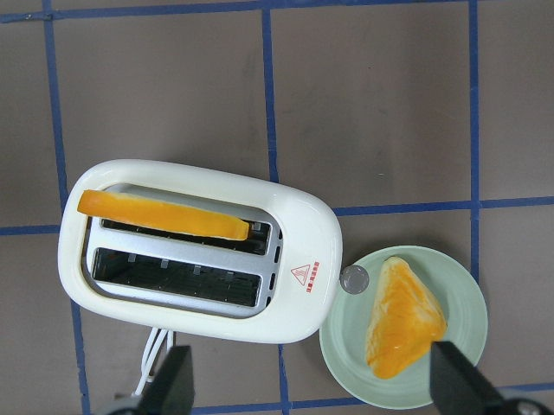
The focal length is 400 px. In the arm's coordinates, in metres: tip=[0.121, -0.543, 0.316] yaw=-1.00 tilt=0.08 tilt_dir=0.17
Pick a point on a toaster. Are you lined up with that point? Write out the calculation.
Toaster: at (303, 226)
Spot straight below the gripper: (289, 273)
Error right in the image ≈ 0.012 m
Error up in the image ≈ 0.036 m
Image right, in the arm's axes = (cos(yaw), sin(yaw)) = (cos(-1.00), sin(-1.00)) = (0.540, -0.841)
Image up, in the arm's axes = (-sin(yaw), cos(yaw)) = (0.841, 0.540)
Move = error right × image right + error up × image up = 0.012 × (0.540, -0.841) + 0.036 × (0.841, 0.540) = (0.037, 0.009) m
Goal = tip + move = (0.121, -0.543) + (0.037, 0.009) = (0.158, -0.534) m
Distance to move = √(0.037² + 0.009²) = 0.038 m
Lined up (within 0.02 m)? 0.038 ≥ 0.02, so no
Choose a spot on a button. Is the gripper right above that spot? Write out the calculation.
Button: at (353, 281)
Spot straight below the gripper: (289, 273)
Error right in the image ≈ 0.055 m
Error up in the image ≈ -0.013 m
Image right, in the arm's axes = (cos(yaw), sin(yaw)) = (cos(-1.00), sin(-1.00)) = (0.540, -0.841)
Image up, in the arm's axes = (-sin(yaw), cos(yaw)) = (0.841, 0.540)
Move = error right × image right + error up × image up = 0.055 × (0.540, -0.841) + (-0.013) × (0.841, 0.540) = (0.019, -0.053) m
Goal = tip + move = (0.121, -0.543) + (0.019, -0.053) = (0.140, -0.596) m
Distance to move = √(0.019² + (-0.053)²) = 0.056 m
Lined up (within 0.02 m)? 0.056 ≥ 0.02, so no
